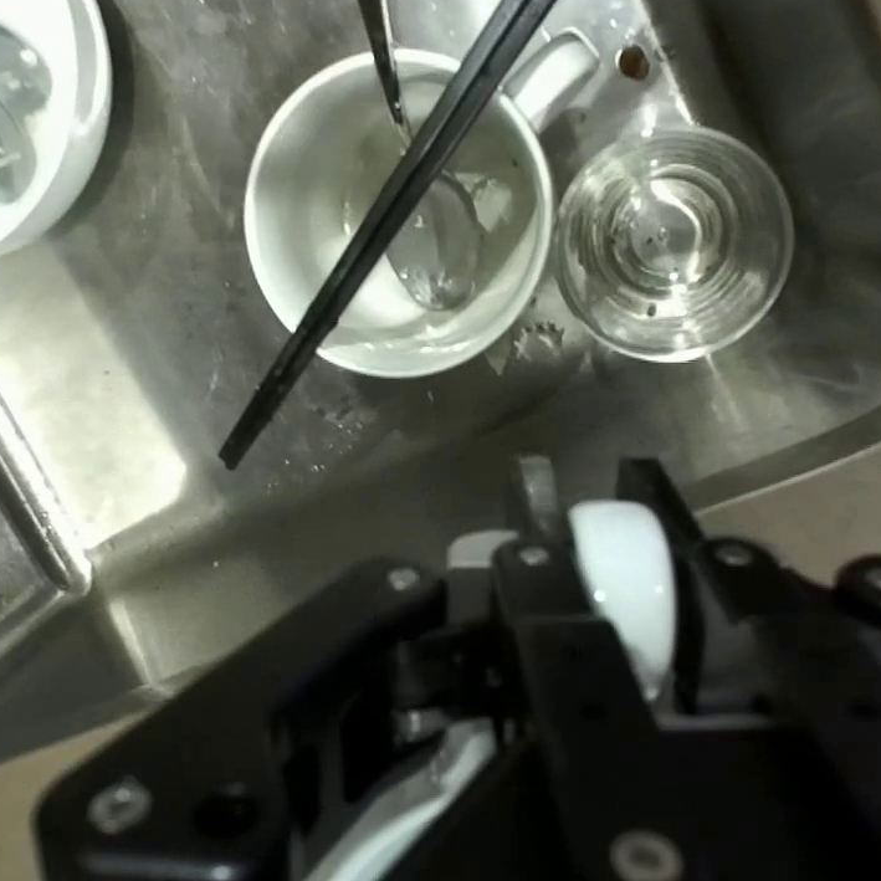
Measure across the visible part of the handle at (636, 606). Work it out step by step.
True size ~ 3.0 cm
Edge pixels: (608, 500), (659, 692)
Size in pixels = sqrt((659 - 608)**2 + (692 - 500)**2) = 199 px
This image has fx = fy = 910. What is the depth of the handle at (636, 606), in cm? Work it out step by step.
Distance from the camera = focal length * true size / size in pixels = 910 * 3.0 / 199 = 13.7 cm
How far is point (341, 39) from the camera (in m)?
0.386
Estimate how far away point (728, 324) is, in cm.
30.3
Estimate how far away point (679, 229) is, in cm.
30.8
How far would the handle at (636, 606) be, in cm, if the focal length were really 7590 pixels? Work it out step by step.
Distance from the camera = focal length * true size / size in pixels = 7590 * 3.0 / 199 = 114.4 cm
